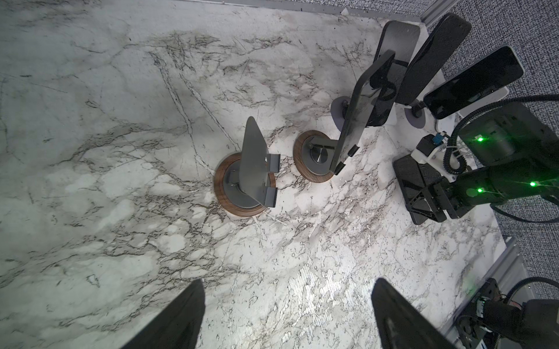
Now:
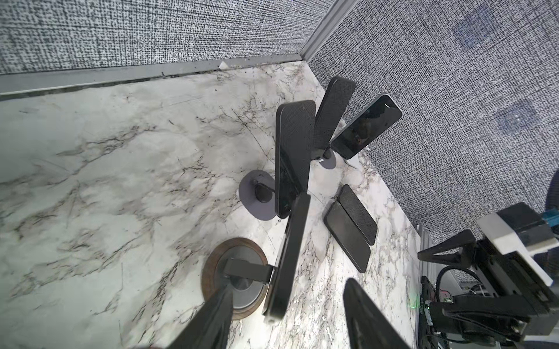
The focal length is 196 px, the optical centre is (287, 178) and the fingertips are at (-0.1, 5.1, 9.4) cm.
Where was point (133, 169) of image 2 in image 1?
[274, 62]
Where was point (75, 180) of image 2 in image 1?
[247, 56]
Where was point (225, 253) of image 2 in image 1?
[312, 136]
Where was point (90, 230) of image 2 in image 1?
[249, 85]
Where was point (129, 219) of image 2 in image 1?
[266, 89]
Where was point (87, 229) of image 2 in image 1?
[248, 84]
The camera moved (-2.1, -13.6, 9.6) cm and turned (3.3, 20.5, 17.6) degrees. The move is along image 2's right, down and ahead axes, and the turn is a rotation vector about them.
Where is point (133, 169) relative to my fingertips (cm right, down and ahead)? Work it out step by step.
In image 1: (274, 62)
Lens distortion: small, but non-square pixels can throw off triangulation
Depth ≈ 23.5 cm
Right of the camera ≈ -18.6 cm
Down from the camera ≈ -1.0 cm
From the fingertips = (right, down, depth) − fingertips = (-18.6, -1.0, 23.5) − (-0.1, 5.1, 9.4) = (-18.5, -6.1, 14.1) cm
Between the fingers? no
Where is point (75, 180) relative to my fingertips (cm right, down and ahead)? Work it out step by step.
In image 1: (247, 56)
Lens distortion: small, but non-square pixels can throw off triangulation
Depth ≈ 20.0 cm
Right of the camera ≈ -21.8 cm
Down from the camera ≈ 0.1 cm
From the fingertips = (right, down, depth) − fingertips = (-21.8, 0.1, 20.0) − (-0.1, 5.1, 9.4) = (-21.7, -5.0, 10.6) cm
Between the fingers? no
